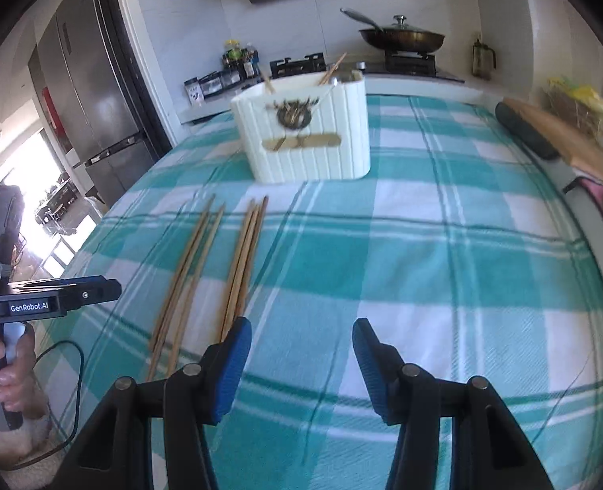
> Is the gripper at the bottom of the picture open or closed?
It is open.
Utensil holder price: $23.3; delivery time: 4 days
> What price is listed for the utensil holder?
The listed price is $23.3.
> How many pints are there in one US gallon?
8 pints
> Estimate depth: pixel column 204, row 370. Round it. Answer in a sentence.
Along the camera's viewing axis, pixel column 204, row 370 is 0.07 m out.
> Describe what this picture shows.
A kitchen table with a teal and white plaid tablecloth holds several thin wooden sticks and a white container, with gripper fingers in front and a stove with a pan behind.
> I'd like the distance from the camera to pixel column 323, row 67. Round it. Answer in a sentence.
In camera coordinates, pixel column 323, row 67 has a depth of 0.82 m.
